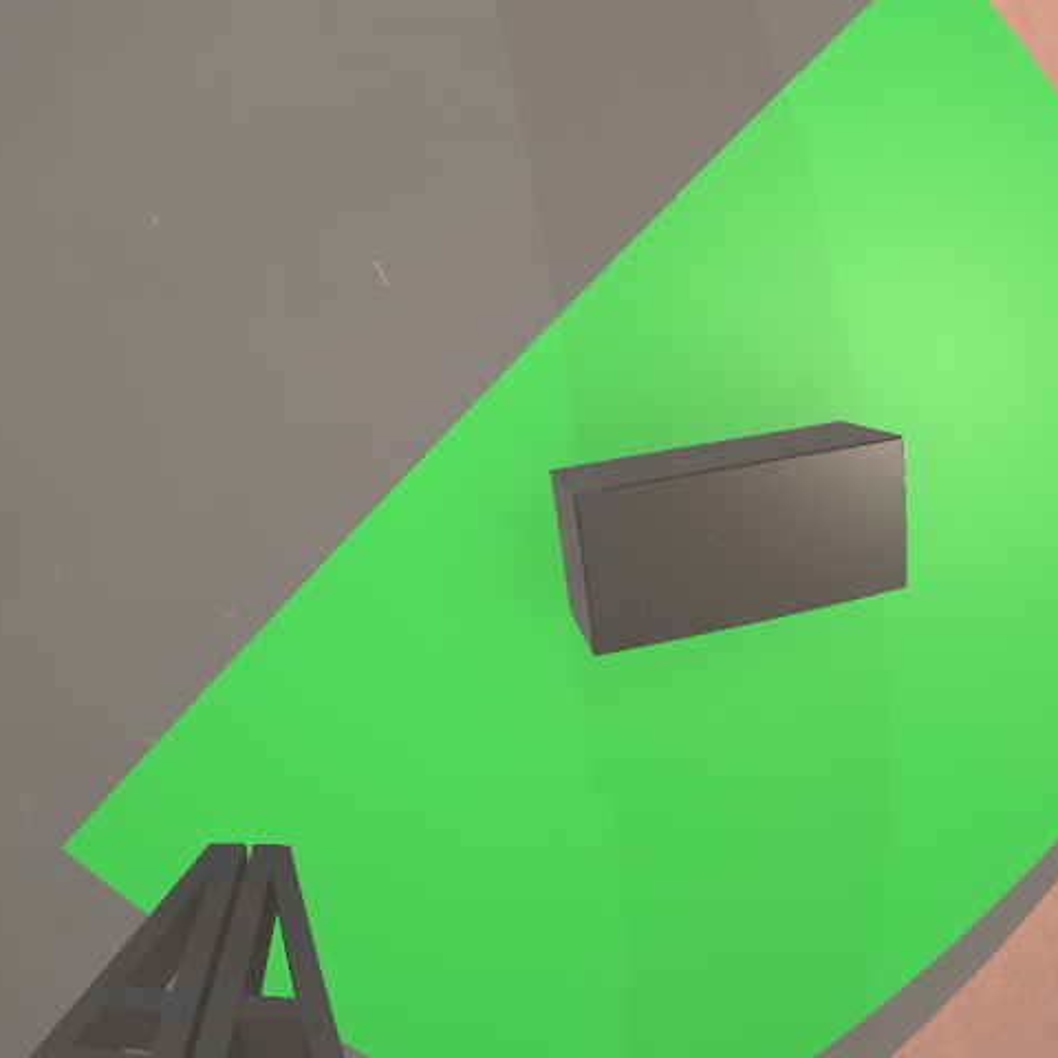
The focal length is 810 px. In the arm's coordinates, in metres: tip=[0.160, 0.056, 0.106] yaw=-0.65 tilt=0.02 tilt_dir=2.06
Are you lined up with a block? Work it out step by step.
Block: pixel (730, 532)
Spot straight below the gripper: (353, 544)
Error right in the picture ≈ 0.093 m
Error up in the picture ≈ 0.010 m
Picture right, in the arm's axes = (cos(yaw), sin(yaw)) = (cos(-0.65), sin(-0.65)) = (0.796, -0.605)
Picture up, in the arm's axes = (-sin(yaw), cos(yaw)) = (0.605, 0.796)
Move = error right × picture right + error up × picture up = 0.093 × (0.796, -0.605) + 0.010 × (0.605, 0.796) = (0.080, -0.048) m
New position = tip + move = (0.160, 0.056) + (0.080, -0.048) = (0.240, 0.008) m
Length of the move = √(0.080² + (-0.048)²) = 0.093 m
Lined up (within 0.02 m)? 0.093 ≥ 0.02, so no
